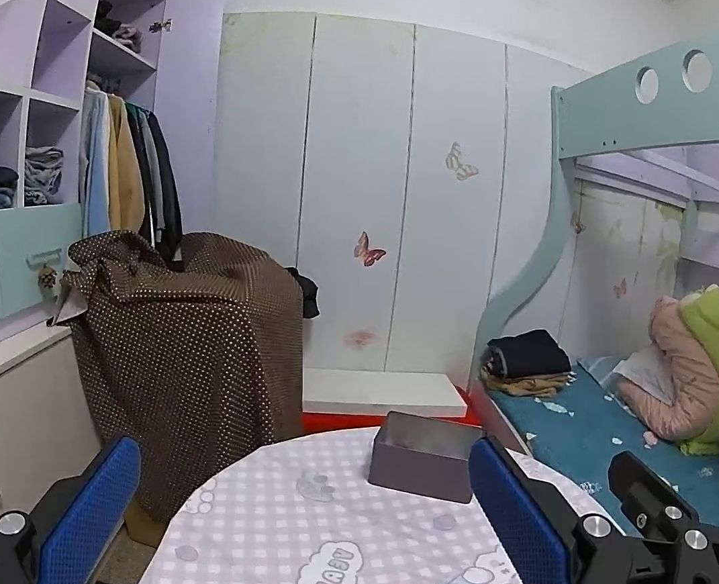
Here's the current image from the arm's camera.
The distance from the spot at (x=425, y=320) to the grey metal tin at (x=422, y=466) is 1.20 m.
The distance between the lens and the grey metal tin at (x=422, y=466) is 0.48 m.
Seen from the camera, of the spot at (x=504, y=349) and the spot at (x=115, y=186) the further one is the spot at (x=504, y=349).
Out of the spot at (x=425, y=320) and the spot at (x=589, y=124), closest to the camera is the spot at (x=589, y=124).
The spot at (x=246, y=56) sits 1.39 m from the camera.
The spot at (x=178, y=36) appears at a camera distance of 1.27 m.
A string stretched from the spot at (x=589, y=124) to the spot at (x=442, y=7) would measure 0.75 m.
